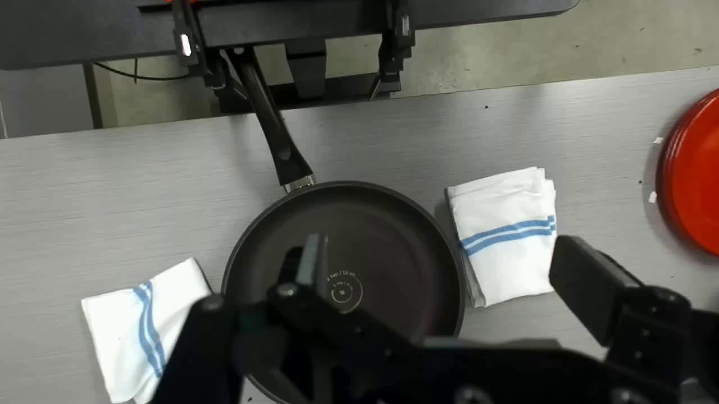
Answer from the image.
The spot at (x=67, y=34) lies at roughly 38.9 centimeters from the camera.
A string stretched from the spot at (x=424, y=193) to the spot at (x=313, y=283) would measure 46.4 centimeters.
From the lens, the spot at (x=563, y=198) is about 58.8 centimeters away.
The spot at (x=83, y=279) lies at roughly 55.2 centimeters from the camera.
In the depth comparison of the spot at (x=313, y=283) and the spot at (x=424, y=193), the closer one is the spot at (x=313, y=283).
Measured in 3D, the distance from the spot at (x=581, y=209) to the spot at (x=67, y=34) is 64.8 centimeters.
